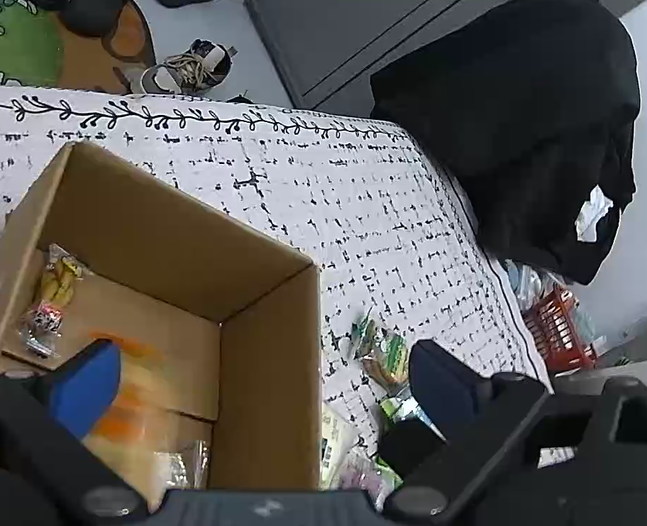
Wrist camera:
Comparing how far pixel (492, 97) and pixel (58, 324) are from the camera, the farther is pixel (492, 97).
The estimated distance from pixel (311, 196) to pixel (183, 380) is 25.2 centimeters.
How much farther pixel (86, 44) is than pixel (557, 359) from the camera: 19.7 centimeters.
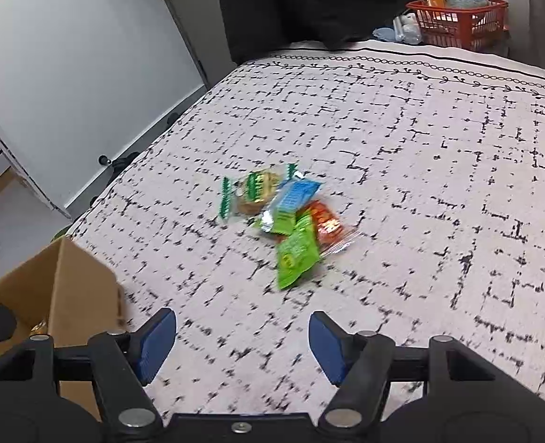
Comparing how far pixel (255, 355) and pixel (323, 76) are from the camera, the farther is pixel (323, 76).
The estimated distance from pixel (475, 77) to pixel (411, 102) is 11.5 centimeters.
How much farther pixel (41, 149) is than pixel (28, 54) from the camera: 16.8 centimeters.
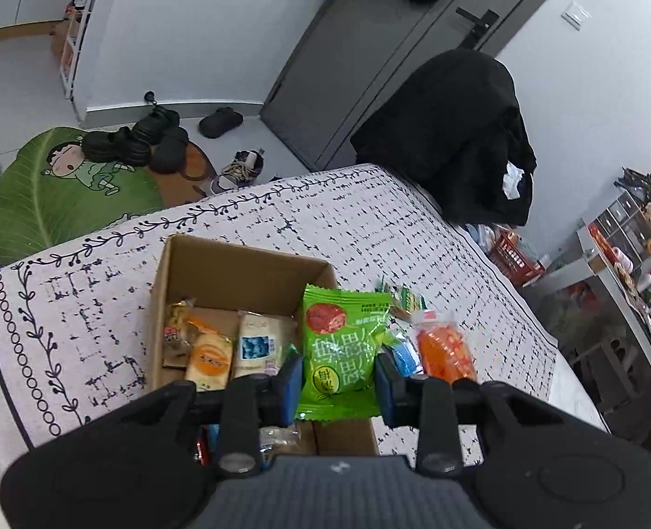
Comparing how far pixel (340, 123) and pixel (315, 297) are from the camera, the farther is pixel (340, 123).
The estimated distance from pixel (315, 297) to pixel (135, 17) is 121.5 centimeters.
How much farther pixel (369, 34) is than pixel (549, 105) from the camera: 30.5 centimeters.
